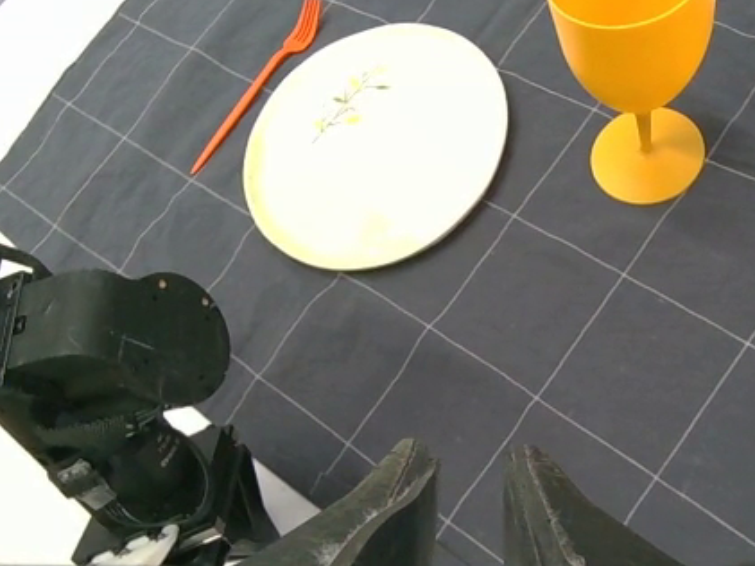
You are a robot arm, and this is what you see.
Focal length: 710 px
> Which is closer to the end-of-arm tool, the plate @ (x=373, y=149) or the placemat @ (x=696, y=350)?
placemat
